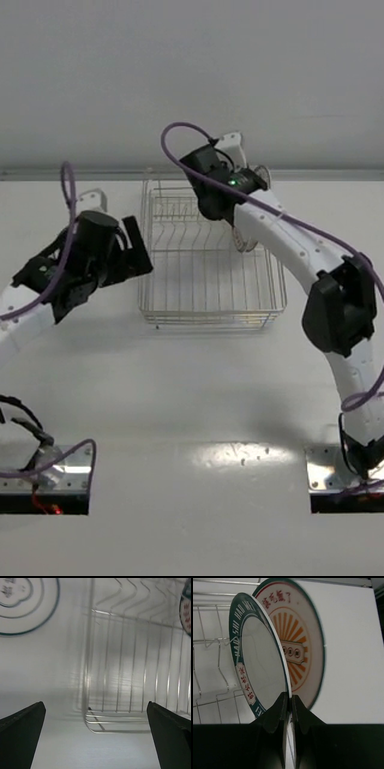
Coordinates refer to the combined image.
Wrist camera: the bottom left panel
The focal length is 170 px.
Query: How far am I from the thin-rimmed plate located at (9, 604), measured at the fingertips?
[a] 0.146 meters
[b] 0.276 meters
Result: [b]
